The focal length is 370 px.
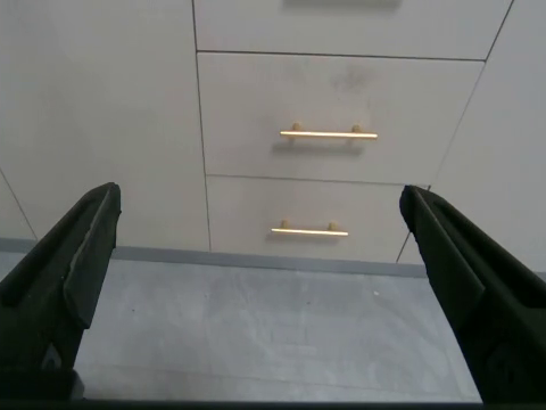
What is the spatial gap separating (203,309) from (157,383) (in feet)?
0.561

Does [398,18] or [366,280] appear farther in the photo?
[366,280]

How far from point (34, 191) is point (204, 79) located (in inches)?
18.02

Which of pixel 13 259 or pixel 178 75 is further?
pixel 13 259

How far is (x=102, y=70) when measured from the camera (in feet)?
1.826

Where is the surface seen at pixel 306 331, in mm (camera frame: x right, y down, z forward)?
(66, 261, 777)

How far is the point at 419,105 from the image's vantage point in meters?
0.615

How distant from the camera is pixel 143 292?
808 mm

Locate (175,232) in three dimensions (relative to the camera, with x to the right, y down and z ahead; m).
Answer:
(-0.224, 0.063, 0.833)

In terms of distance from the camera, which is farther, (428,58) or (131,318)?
(131,318)

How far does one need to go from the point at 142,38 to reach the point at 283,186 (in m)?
0.360

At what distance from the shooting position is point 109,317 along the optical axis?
0.761m

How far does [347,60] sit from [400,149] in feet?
0.653

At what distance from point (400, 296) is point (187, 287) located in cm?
47.6

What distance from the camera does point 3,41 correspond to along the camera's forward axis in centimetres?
52.0

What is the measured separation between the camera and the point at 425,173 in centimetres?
71.4

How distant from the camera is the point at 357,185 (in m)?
0.732

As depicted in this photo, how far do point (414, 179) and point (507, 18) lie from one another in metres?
0.284

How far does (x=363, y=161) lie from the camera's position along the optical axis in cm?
69.2

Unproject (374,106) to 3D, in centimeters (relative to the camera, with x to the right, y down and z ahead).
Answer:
(16.1, -15.9, 61.4)

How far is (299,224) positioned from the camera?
2.664 feet
